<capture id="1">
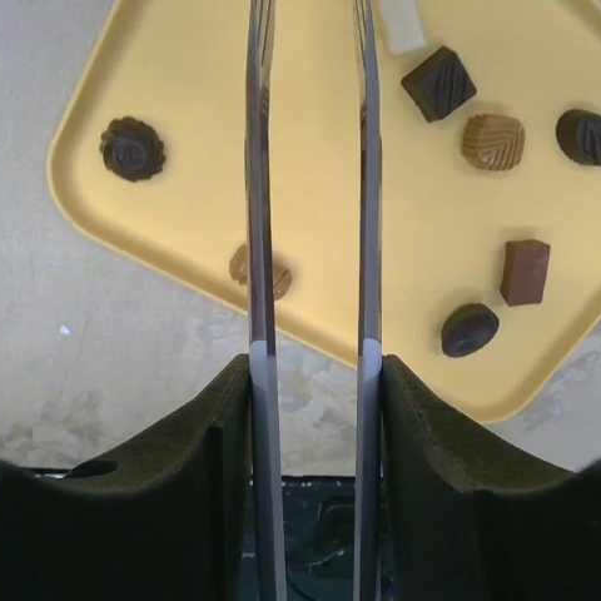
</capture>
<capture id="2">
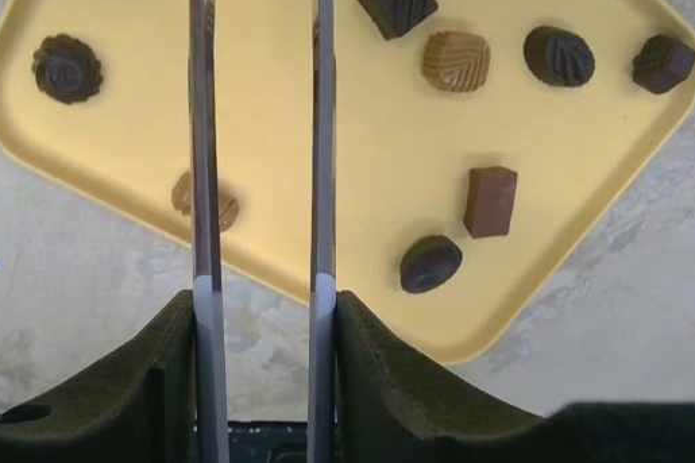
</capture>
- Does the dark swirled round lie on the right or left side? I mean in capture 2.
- Left.
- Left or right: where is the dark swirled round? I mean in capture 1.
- Left.
